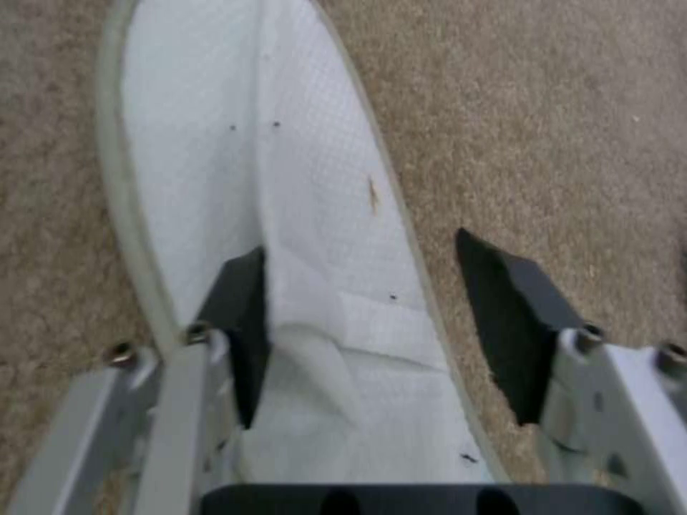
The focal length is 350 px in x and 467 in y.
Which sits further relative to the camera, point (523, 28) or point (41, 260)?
point (523, 28)

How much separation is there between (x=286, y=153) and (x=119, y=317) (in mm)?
73

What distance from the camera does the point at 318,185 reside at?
0.142 meters

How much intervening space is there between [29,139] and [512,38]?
248 mm

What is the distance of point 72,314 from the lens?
0.367 feet

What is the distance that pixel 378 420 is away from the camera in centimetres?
14.1

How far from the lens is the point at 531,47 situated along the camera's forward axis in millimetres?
222

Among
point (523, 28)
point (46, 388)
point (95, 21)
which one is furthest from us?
point (523, 28)

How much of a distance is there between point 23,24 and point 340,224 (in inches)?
5.09

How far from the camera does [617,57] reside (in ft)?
0.856

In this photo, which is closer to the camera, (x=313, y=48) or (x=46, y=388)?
(x=46, y=388)

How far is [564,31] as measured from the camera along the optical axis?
0.244 metres

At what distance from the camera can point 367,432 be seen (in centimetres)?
13.8

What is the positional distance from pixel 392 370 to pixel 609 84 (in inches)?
9.32

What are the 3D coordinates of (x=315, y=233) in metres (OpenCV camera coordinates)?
(-0.011, -0.008, 0.136)

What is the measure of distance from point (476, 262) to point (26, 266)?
14.5 cm

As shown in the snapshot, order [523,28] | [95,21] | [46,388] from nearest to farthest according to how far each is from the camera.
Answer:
1. [46,388]
2. [95,21]
3. [523,28]

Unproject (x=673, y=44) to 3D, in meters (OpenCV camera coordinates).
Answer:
(0.290, -0.142, 0.301)

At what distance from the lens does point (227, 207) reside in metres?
0.127

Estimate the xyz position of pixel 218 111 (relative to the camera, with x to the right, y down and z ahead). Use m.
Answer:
(-0.048, -0.043, 0.133)

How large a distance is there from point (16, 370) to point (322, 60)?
0.443 feet

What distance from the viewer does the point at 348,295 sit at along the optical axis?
0.144 meters

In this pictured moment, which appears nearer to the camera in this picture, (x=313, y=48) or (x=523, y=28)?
(x=313, y=48)
